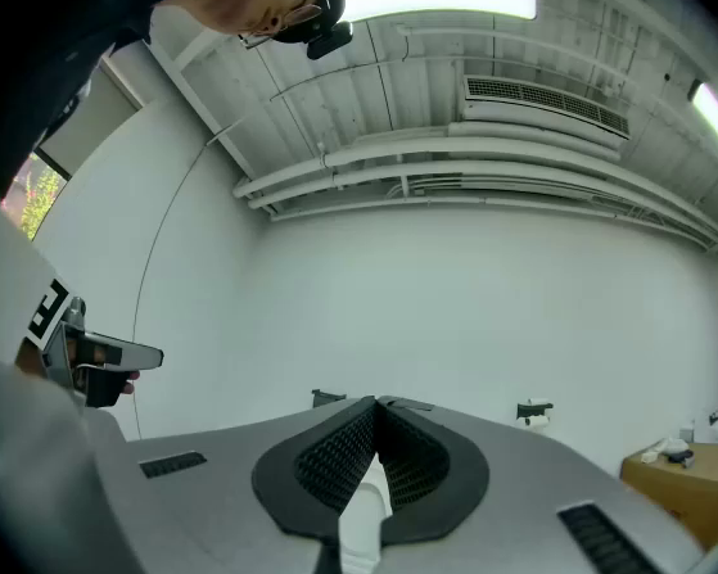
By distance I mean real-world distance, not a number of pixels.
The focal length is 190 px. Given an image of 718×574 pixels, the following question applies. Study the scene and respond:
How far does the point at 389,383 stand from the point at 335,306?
0.60 meters

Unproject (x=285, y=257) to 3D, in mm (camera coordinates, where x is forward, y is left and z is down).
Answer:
(1682, 651, -266)

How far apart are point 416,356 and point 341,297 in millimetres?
629

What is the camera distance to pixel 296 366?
3.900 feet

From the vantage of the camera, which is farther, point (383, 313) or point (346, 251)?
point (346, 251)

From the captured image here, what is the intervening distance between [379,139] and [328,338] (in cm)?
147.0

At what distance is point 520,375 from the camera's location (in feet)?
2.48

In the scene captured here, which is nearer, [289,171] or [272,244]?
[289,171]

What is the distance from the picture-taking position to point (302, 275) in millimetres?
1516

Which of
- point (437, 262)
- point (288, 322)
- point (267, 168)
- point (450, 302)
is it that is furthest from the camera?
point (267, 168)

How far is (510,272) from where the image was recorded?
3.333 ft

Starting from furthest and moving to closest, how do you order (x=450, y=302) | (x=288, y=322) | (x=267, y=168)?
(x=267, y=168) > (x=288, y=322) > (x=450, y=302)

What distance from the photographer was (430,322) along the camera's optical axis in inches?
41.23

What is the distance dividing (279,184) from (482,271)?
1.92m

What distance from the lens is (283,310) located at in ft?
4.68

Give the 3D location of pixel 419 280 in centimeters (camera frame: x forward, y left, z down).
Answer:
(119.0, -38.3, -4.4)

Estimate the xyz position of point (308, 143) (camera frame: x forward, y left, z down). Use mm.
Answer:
(1440, 441, -1218)

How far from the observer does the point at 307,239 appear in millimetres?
1690

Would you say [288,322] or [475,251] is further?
[288,322]

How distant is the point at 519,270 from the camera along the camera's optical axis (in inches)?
39.42

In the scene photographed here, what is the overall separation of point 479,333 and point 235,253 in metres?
2.03

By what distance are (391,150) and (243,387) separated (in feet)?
6.37

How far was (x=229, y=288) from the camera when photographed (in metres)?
1.58
